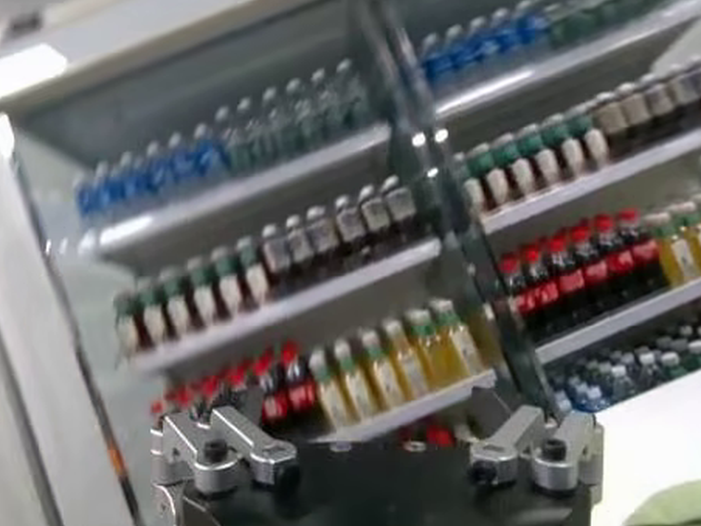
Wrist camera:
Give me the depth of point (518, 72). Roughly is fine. 1.4 m
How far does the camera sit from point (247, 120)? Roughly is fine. 1.5 m
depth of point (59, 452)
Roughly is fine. 1.8 m
